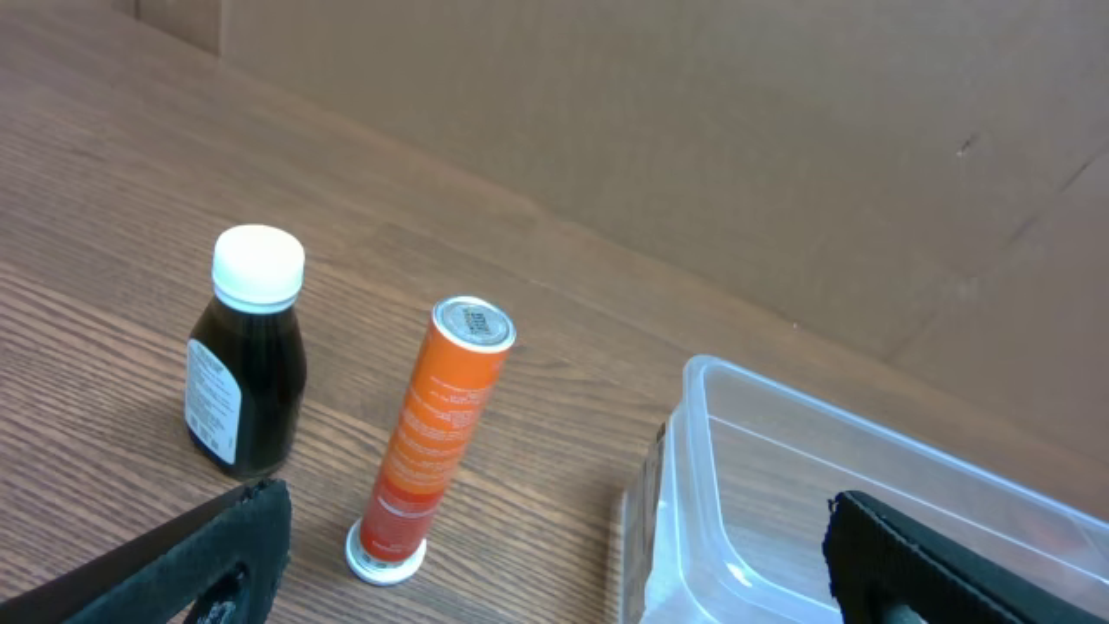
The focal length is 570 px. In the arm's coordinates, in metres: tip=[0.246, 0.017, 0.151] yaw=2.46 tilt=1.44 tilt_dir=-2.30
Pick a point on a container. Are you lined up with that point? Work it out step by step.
Container: pixel (759, 449)
Where the gripper would land if lowered vertically: below the picture
Error right in the picture ≈ 0.153 m
Error up in the picture ≈ 0.145 m
Picture right, in the arm's axes = (cos(yaw), sin(yaw)) = (cos(2.46), sin(2.46)) = (-0.777, 0.630)
Picture up, in the arm's axes = (-sin(yaw), cos(yaw)) = (-0.630, -0.777)
Move = error right × picture right + error up × picture up = 0.153 × (-0.777, 0.630) + 0.145 × (-0.630, -0.777) = (-0.210, -0.016) m
Goal = tip + move = (0.246, 0.017) + (-0.210, -0.016) = (0.036, 0.001) m
Length of the move = √((-0.210)² + (-0.016)²) = 0.211 m
Lined up (within 0.02 m)? 0.211 ≥ 0.02, so no
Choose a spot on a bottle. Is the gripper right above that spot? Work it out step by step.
Bottle: pixel (248, 366)
Where the gripper would land if lowered vertically: below the picture
Error right in the picture ≈ -0.088 m
Error up in the picture ≈ 0.105 m
Picture right, in the arm's axes = (cos(yaw), sin(yaw)) = (cos(2.46), sin(2.46)) = (-0.777, 0.630)
Picture up, in the arm's axes = (-sin(yaw), cos(yaw)) = (-0.630, -0.777)
Move = error right × picture right + error up × picture up = -0.088 × (-0.777, 0.630) + 0.105 × (-0.630, -0.777) = (0.002, -0.137) m
Goal = tip + move = (0.246, 0.017) + (0.002, -0.137) = (0.248, -0.120) m
Length of the move = √(0.002² + (-0.137)²) = 0.137 m
Lined up (within 0.02 m)? 0.137 ≥ 0.02, so no
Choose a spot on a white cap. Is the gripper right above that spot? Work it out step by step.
White cap: pixel (260, 252)
Where the gripper would land if lowered vertically: below the picture
Error right in the picture ≈ -0.094 m
Error up in the picture ≈ 0.121 m
Picture right, in the arm's axes = (cos(yaw), sin(yaw)) = (cos(2.46), sin(2.46)) = (-0.777, 0.630)
Picture up, in the arm's axes = (-sin(yaw), cos(yaw)) = (-0.630, -0.777)
Move = error right × picture right + error up × picture up = -0.094 × (-0.777, 0.630) + 0.121 × (-0.630, -0.777) = (-0.003, -0.153) m
Goal = tip + move = (0.246, 0.017) + (-0.003, -0.153) = (0.243, -0.136) m
Length of the move = √((-0.003)² + (-0.153)²) = 0.153 m
Lined up (within 0.02 m)? 0.153 ≥ 0.02, so no
